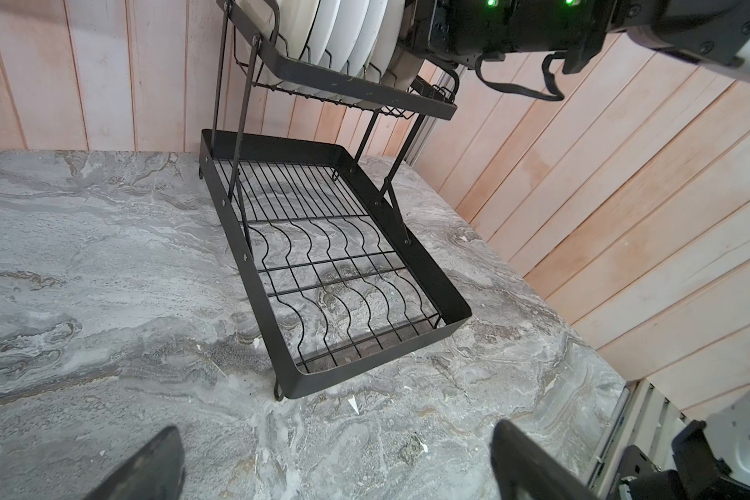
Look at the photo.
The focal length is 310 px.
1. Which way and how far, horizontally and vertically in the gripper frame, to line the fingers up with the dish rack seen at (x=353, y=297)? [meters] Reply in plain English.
The sideways and vertical offset from the gripper's axis to the dish rack seen at (x=353, y=297) is 0.030 m right and 0.167 m down.
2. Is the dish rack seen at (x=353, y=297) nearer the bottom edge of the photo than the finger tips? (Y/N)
N.
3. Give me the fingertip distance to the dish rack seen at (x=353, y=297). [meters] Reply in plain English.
The dish rack seen at (x=353, y=297) sits 0.377 m from the gripper's fingertips.
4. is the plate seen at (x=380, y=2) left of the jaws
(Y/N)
N.
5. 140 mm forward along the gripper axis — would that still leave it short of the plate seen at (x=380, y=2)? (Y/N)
Y.
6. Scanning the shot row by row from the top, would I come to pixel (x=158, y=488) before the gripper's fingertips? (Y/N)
N.
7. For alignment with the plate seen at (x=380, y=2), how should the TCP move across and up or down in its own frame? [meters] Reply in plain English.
The in-plane displacement from the gripper axis to the plate seen at (x=380, y=2) amounts to 0.044 m right and 0.157 m up.
